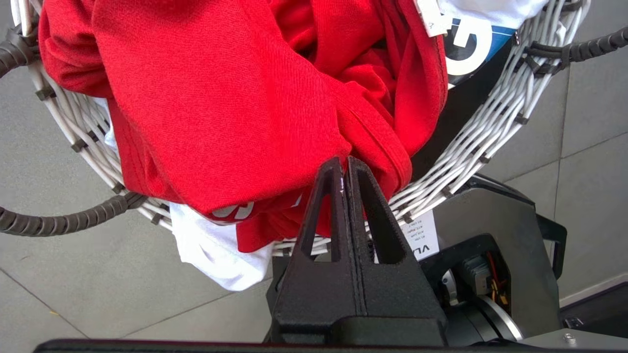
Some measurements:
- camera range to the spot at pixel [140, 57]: 0.122 meters.
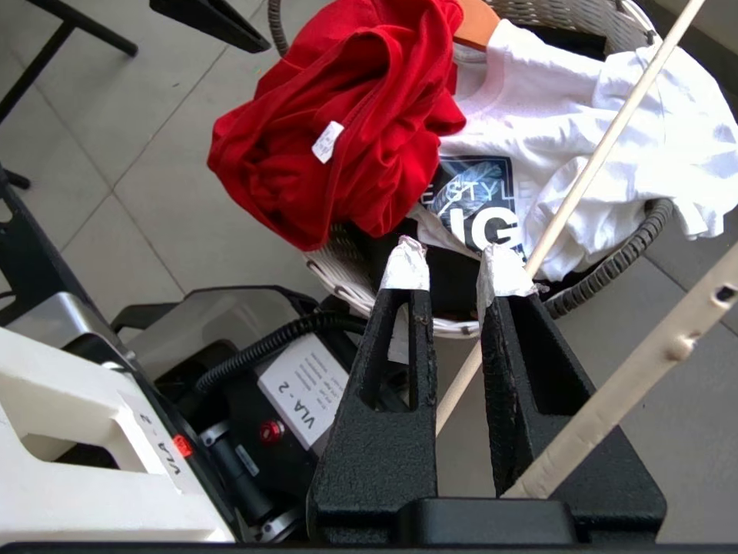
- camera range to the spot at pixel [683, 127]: 0.333 meters.
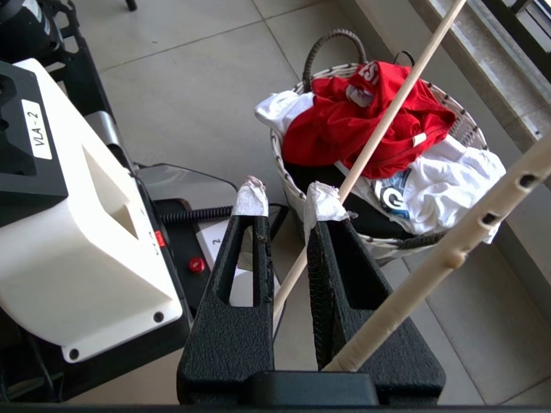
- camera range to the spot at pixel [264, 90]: 1.073 meters.
